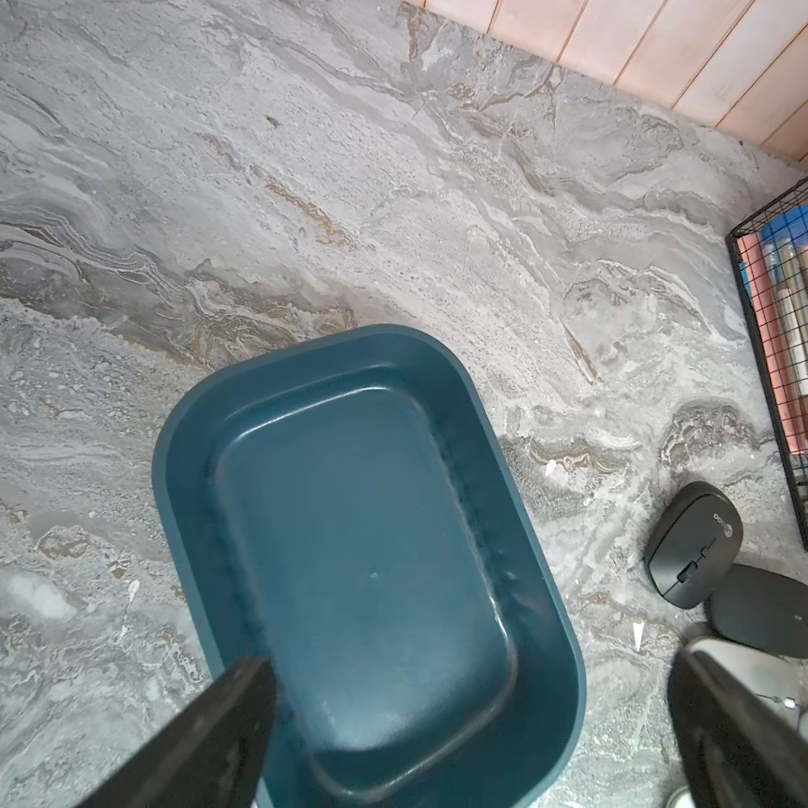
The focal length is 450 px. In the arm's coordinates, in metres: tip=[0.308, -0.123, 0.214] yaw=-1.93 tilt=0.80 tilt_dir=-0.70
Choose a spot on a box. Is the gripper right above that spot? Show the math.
Box: pixel (361, 545)
Spot straight below the gripper: (363, 589)
Gap right in the image ~ -0.002 m
Gap up in the image ~ 0.024 m
Image right, in the arm's axes = (cos(yaw), sin(yaw)) = (cos(-1.93), sin(-1.93)) = (-0.352, -0.936)
Image up, in the arm's axes = (-sin(yaw), cos(yaw)) = (0.936, -0.352)
Move = gap right * image right + gap up * image up = -0.002 * (-0.352, -0.936) + 0.024 * (0.936, -0.352) = (0.023, -0.007) m
Goal = tip + move = (0.308, -0.123) + (0.023, -0.007) = (0.331, -0.130) m
Distance to move = sqrt(0.023**2 + (-0.007)**2) = 0.024 m
Lined up (within 0.02 m)? 0.024 >= 0.02, so no
